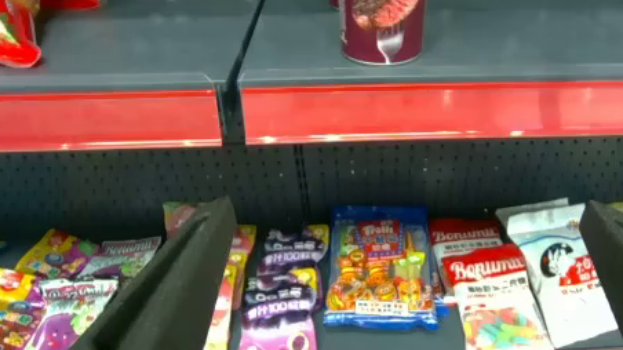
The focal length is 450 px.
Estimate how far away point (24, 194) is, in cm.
75.1
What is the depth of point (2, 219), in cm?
78.3
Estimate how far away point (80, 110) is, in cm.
33.0
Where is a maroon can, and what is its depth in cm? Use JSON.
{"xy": [382, 6], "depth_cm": 31.4}
